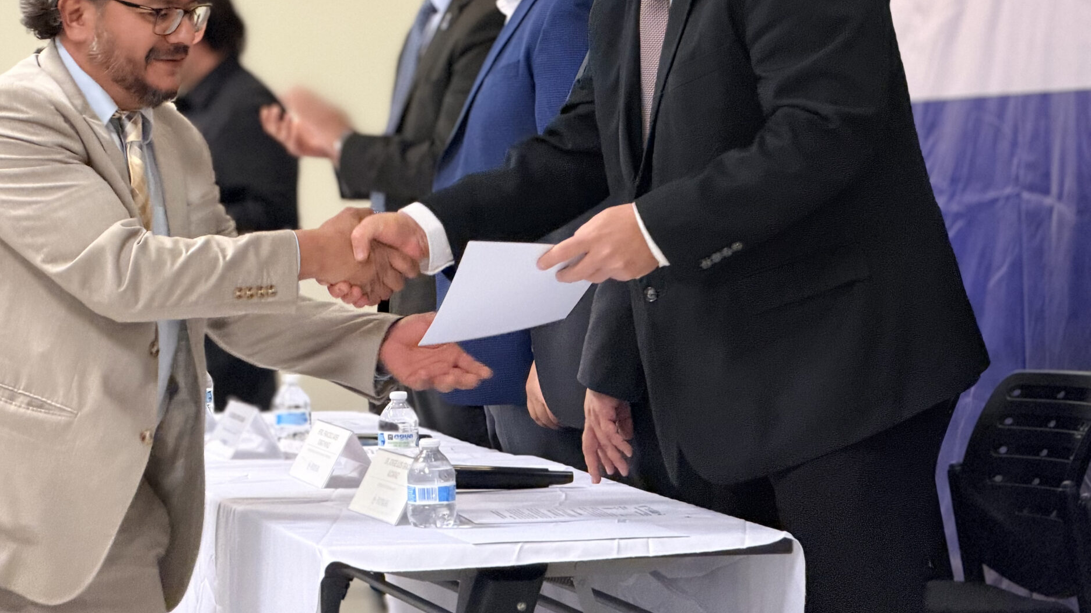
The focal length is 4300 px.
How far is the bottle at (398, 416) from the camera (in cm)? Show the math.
Edges: (398, 390), (398, 449)
Actual size ≈ 9.4 cm
Apparent size = 449 - 390 = 59 px
Depth = focal length * actual size / apparent size = 4300 * 9.4 / 59 = 685.1 cm
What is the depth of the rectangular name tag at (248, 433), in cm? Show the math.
Edges: (206, 450), (281, 451)
Actual size ≈ 12.6 cm
Apparent size = sqrt((281 - 206)^2 + (451 - 450)^2) = 75 px
Depth = focal length * actual size / apparent size = 4300 * 12.6 / 75 = 722.4 cm
